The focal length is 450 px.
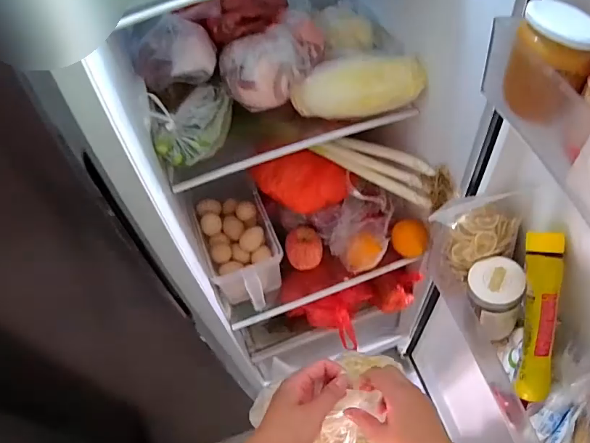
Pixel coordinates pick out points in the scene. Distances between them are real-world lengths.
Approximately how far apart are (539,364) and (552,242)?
16.0cm

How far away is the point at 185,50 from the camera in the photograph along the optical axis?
0.651 meters

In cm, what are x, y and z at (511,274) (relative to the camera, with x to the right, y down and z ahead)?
(30.1, 6.9, 57.0)

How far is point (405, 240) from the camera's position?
906 millimetres

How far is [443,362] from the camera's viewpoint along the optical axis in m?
1.200

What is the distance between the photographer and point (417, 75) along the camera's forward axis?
66.2 cm

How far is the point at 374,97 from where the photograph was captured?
69.5cm

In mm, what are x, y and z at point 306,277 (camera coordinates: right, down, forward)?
(26, 126, 1003)

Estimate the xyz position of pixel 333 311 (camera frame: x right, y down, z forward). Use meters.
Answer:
(0.086, 0.204, 1.006)

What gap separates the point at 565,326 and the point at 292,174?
21.61 inches

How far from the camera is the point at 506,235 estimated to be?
0.593m

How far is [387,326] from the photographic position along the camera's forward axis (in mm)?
1336

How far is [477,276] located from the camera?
22.93 inches

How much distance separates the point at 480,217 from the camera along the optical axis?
0.615 metres
